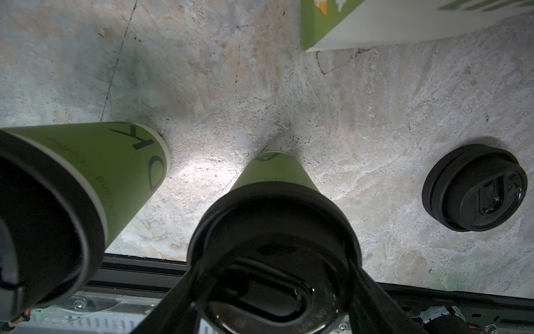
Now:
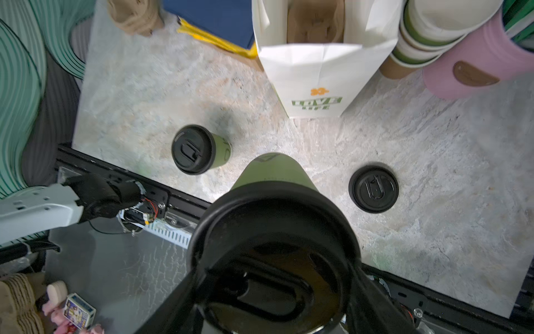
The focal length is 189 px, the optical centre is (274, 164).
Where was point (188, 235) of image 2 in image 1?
[123, 315]
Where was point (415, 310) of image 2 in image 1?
[488, 326]
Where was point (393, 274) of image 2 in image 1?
[465, 292]
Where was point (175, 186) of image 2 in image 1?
hidden
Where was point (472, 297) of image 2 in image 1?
out of view
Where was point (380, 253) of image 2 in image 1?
[453, 272]
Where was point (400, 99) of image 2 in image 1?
out of view
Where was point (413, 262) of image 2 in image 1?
[495, 273]
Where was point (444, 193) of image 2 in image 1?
out of view
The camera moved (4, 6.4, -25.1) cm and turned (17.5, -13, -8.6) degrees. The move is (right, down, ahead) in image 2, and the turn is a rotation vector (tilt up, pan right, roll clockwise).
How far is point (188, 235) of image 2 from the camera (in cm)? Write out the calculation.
Match in image 1: (123, 315)
Lens distortion: small, but non-square pixels can throw off triangulation
Depth by eye ≈ 48.0 cm
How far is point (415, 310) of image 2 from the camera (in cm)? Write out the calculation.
Match in image 1: (488, 326)
Lens distortion: small, but non-square pixels can throw off triangulation
Depth by eye ≈ 36.7 cm
